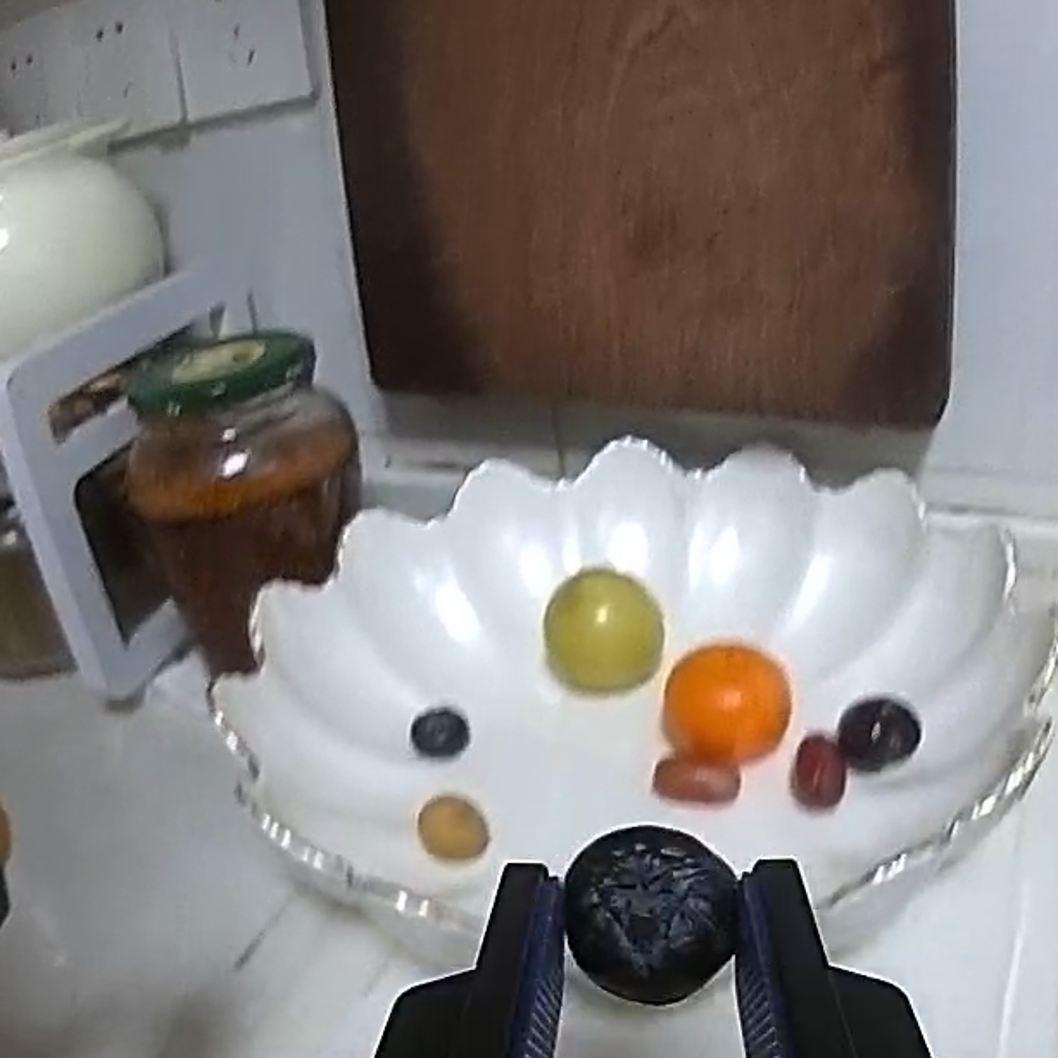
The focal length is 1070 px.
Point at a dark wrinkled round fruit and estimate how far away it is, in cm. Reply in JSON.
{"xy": [646, 894], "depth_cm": 12.1}
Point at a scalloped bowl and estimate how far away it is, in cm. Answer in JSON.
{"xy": [867, 598], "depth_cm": 42.9}
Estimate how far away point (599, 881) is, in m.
0.122
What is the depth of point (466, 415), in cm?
52.5
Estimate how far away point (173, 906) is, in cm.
34.4
